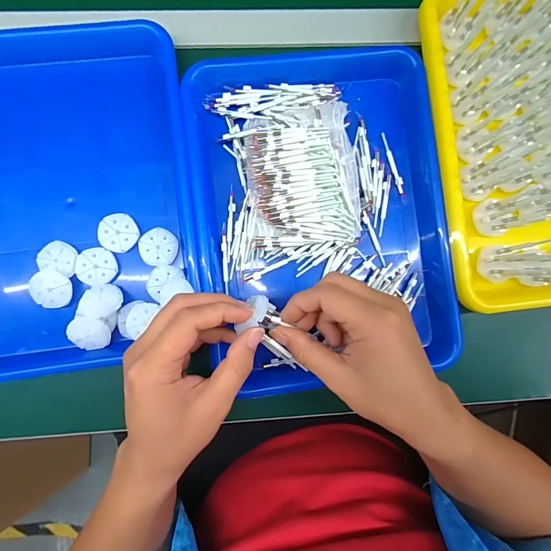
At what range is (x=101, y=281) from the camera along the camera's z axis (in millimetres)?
325

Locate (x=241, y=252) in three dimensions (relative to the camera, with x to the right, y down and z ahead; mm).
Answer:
(-35, -24, 339)

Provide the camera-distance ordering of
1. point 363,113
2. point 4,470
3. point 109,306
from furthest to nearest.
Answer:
point 4,470 > point 363,113 > point 109,306

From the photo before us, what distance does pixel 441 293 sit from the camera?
1.117ft

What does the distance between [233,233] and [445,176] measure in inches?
8.71

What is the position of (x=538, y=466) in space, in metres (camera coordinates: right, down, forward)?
(0.243, 0.176, 0.304)

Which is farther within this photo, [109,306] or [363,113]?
[363,113]

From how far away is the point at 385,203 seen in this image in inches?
13.78

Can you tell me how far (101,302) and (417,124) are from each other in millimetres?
364

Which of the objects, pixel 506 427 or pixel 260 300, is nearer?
pixel 260 300

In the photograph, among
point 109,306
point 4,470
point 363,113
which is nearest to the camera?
point 109,306

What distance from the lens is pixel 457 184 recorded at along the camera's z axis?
0.321m

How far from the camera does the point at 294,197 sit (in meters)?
0.307

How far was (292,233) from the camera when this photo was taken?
326mm

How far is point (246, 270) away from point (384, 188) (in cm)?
17.1

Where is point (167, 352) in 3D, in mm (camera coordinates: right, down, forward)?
(-74, 53, 225)

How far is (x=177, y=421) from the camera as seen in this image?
0.752ft

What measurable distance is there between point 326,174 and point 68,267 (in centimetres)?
26.7

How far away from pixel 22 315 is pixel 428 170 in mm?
433

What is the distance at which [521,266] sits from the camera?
0.336 meters

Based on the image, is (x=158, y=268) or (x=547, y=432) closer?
(x=158, y=268)

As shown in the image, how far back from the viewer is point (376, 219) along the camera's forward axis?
35.0cm

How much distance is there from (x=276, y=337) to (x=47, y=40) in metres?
0.365
